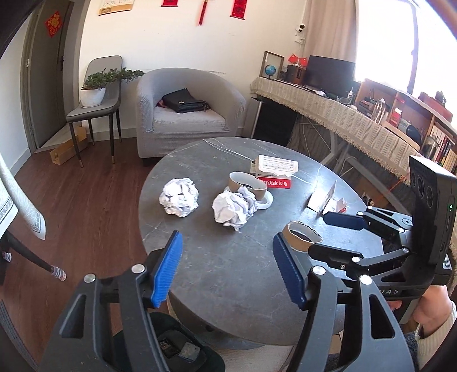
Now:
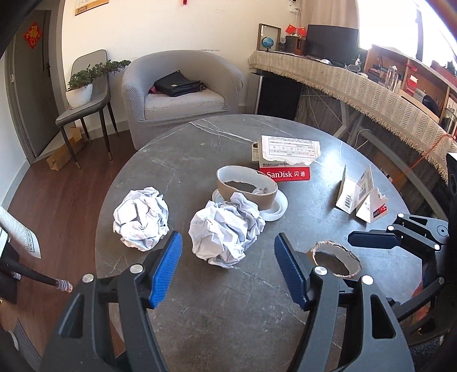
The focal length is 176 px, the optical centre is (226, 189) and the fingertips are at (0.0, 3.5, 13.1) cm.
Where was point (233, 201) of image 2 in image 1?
[239, 191]
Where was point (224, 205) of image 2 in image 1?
[234, 192]
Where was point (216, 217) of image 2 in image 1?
[230, 197]
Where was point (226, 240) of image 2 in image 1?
[237, 210]
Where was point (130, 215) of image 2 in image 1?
[177, 191]
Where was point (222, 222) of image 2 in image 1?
[234, 200]
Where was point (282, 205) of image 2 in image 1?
[269, 200]
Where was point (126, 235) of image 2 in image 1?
[174, 203]
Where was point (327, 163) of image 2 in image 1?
[306, 179]
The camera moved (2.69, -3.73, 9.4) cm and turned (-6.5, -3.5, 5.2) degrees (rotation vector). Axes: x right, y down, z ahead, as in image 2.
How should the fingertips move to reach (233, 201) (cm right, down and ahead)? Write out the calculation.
Match in image 1: (239, 191)
Lens distortion: small
Corrected for the turn = (239, 191) rotated by (6.5, 3.5, -5.2) degrees = (249, 169)
Parallax in y = 169 - 201 = -32 px
Pixels from centre = 169 - 189 = -20 px
Depth = (focal length * move down - pixels from centre * move ahead) / parallax = (176 * (-3.73) - (-20) * 9.4) / (-32) = (-656.48 - (-188)) / (-32) = -468.48 / (-32) = 14.6 cm
Right of the camera = (x - centre x) * depth / focal length = (233 - 226) * 14.6 / 176 = 0.6 cm
Down from the camera = (y - centre y) * depth / focal length = (201 - 189) * 14.6 / 176 = 1.0 cm
From the fingertips = (right, down, depth) - fingertips = (0.6, 1.0, 14.6) - (0.0, 3.5, 13.1) = (0.6, -2.5, 1.5) cm
Would the fingertips close on that exact spot? no
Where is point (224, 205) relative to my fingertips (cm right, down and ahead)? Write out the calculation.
Match in image 1: (234, 192)
Lens distortion: small
Corrected for the turn = (234, 192) rotated by (6.5, 3.5, -5.2) degrees = (244, 171)
Parallax in y = 171 - 205 = -34 px
Pixels from centre = 171 - 189 = -18 px
Depth = (focal length * move down - pixels from centre * move ahead) / parallax = (176 * (-3.73) - (-18) * 9.4) / (-34) = (-656.48 - (-169.2)) / (-34) = -487.28 / (-34) = 14.3 cm
Right of the camera = (x - centre x) * depth / focal length = (224 - 226) * 14.3 / 176 = -0.2 cm
Down from the camera = (y - centre y) * depth / focal length = (205 - 189) * 14.3 / 176 = 1.3 cm
From the fingertips = (right, down, depth) - fingertips = (-0.2, 1.3, 14.3) - (0.0, 3.5, 13.1) = (-0.2, -2.2, 1.2) cm
Would the fingertips close on that exact spot? no
